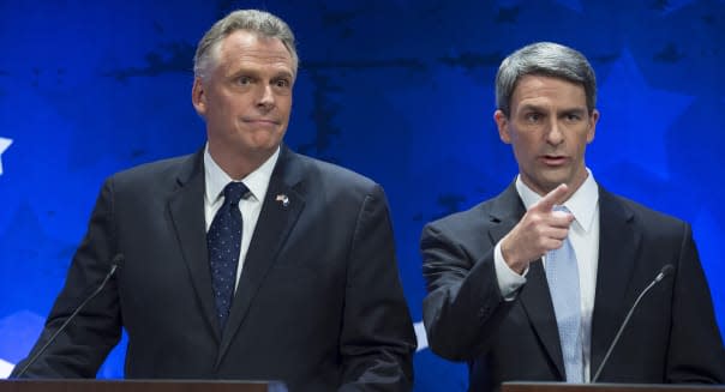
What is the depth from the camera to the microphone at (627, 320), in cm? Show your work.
Edge pixels: (669, 265), (589, 382)
Real span parallel to the image plane ≈ 34.4 cm
Span in pixels = √((669 - 589)² + (382 - 265)²) = 142 px
Focal length ≈ 2300 px
Distance = focal length · real span / span in pixels = 2300 · 34.4 / 142 = 557.2 cm
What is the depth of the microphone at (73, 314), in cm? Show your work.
Edge pixels: (121, 258), (19, 377)
Real span parallel to the image plane ≈ 39.8 cm
Span in pixels = √((121 - 19)² + (377 - 258)²) = 157 px
Distance = focal length · real span / span in pixels = 2300 · 39.8 / 157 = 583.1 cm
